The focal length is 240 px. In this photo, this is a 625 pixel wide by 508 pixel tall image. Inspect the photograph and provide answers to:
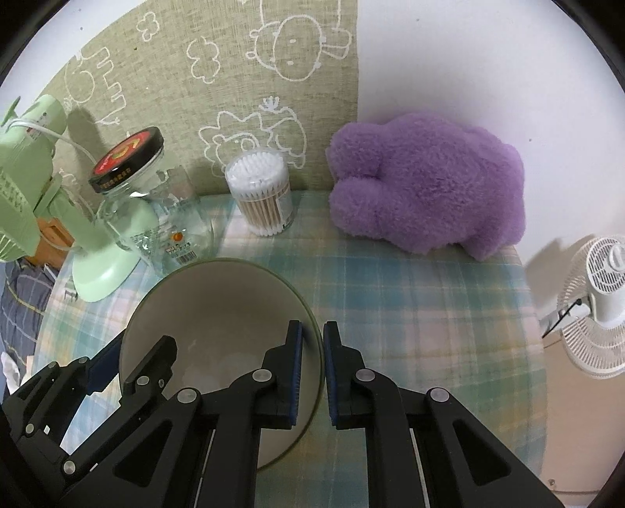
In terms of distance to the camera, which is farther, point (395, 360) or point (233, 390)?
point (395, 360)

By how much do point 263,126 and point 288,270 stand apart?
0.152 meters

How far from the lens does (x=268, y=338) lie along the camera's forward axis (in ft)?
0.508

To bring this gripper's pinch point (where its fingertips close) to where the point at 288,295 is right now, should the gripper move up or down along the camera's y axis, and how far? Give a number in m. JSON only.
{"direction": "up", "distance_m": 0.022}

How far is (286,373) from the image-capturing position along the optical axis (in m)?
0.083

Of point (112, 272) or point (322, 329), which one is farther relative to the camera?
point (112, 272)

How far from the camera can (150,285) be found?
22.0 cm

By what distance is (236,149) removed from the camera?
9.40 inches

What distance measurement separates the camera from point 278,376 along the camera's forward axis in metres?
0.081

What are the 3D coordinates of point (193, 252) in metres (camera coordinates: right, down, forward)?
(-0.105, -0.014, 0.198)

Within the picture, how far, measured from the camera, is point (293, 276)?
0.214 meters

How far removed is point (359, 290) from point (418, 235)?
70 mm

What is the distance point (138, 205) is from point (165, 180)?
28mm

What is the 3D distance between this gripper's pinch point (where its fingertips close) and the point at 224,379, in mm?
82

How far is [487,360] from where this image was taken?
6.17 inches

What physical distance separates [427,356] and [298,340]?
0.124 metres

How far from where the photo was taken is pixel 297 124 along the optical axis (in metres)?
0.212

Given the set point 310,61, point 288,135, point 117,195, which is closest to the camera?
point 117,195

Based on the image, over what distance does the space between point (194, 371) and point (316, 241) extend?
0.523 ft

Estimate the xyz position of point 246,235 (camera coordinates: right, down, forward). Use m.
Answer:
(-0.067, -0.034, 0.244)

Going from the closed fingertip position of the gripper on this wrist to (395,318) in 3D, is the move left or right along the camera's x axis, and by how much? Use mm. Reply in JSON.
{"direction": "right", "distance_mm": 69}

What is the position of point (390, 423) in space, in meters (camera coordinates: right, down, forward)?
(0.023, 0.044, 0.056)

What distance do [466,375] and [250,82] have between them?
0.322m

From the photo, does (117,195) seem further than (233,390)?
Yes

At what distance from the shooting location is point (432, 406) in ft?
0.199

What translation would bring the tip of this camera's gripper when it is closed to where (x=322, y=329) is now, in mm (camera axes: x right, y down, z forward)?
(8, 12, 57)

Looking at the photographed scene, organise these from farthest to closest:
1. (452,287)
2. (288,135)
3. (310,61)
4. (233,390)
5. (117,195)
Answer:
(288,135), (452,287), (310,61), (117,195), (233,390)
